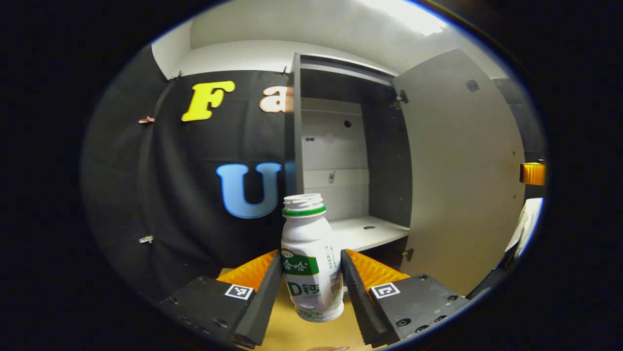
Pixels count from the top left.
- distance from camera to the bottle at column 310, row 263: 9.9 cm.
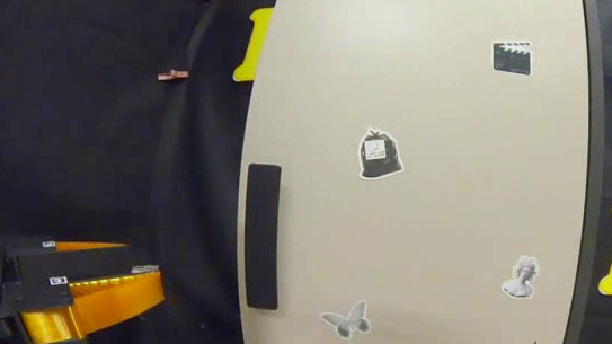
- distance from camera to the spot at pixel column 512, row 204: 30.3 cm.
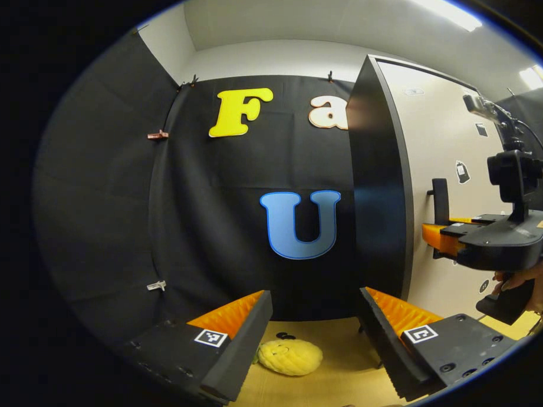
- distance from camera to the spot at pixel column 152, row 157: 73.9 cm.
